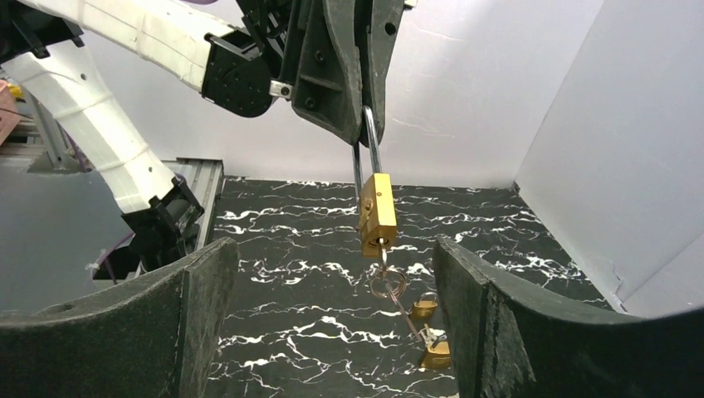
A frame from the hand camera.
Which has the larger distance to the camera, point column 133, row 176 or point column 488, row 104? Point column 488, row 104.
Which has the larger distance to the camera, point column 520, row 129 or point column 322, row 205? Point column 520, row 129.
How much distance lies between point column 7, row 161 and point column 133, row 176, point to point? 496 mm.
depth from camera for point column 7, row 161 695 mm.
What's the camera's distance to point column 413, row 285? 607 mm.
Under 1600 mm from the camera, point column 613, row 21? Yes.
